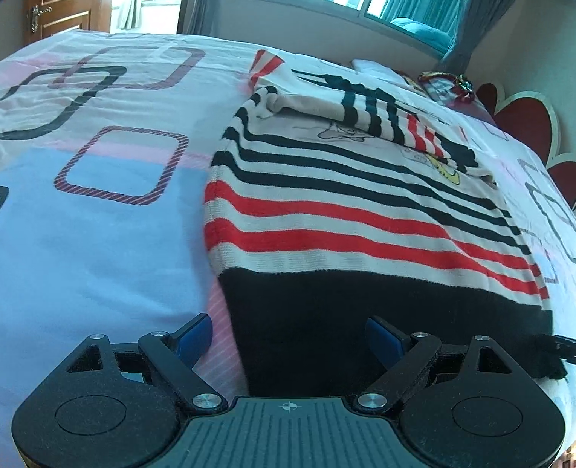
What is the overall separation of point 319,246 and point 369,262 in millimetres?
37

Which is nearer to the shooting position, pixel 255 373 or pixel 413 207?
pixel 255 373

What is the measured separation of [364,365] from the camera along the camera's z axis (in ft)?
0.480

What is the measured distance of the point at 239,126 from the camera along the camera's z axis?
25.5cm

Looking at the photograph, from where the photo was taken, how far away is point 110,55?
1.234ft

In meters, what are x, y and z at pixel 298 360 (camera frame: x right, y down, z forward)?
(0.006, 0.067, 0.140)

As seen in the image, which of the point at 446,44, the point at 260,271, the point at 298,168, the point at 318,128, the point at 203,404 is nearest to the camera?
the point at 203,404

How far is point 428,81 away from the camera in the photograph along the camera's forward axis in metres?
1.636

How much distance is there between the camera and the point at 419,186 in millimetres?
286

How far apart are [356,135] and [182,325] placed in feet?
0.938

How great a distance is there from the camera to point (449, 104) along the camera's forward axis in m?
1.423

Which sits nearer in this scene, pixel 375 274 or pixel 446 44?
pixel 375 274

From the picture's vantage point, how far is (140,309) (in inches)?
5.67

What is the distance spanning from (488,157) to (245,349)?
2.188ft

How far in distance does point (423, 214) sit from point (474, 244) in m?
0.077

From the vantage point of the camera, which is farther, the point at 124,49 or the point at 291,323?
the point at 124,49

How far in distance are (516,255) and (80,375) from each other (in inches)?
16.24

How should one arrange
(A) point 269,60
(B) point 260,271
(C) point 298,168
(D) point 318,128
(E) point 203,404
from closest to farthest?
1. (E) point 203,404
2. (B) point 260,271
3. (C) point 298,168
4. (D) point 318,128
5. (A) point 269,60

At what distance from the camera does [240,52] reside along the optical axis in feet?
1.617

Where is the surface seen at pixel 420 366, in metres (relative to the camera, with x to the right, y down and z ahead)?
(0.041, 0.040, 0.073)

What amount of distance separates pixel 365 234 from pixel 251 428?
0.574ft

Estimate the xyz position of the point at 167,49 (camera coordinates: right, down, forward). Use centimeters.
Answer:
(-23.9, -37.3, 43.8)

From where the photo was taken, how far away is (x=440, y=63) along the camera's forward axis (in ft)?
5.722
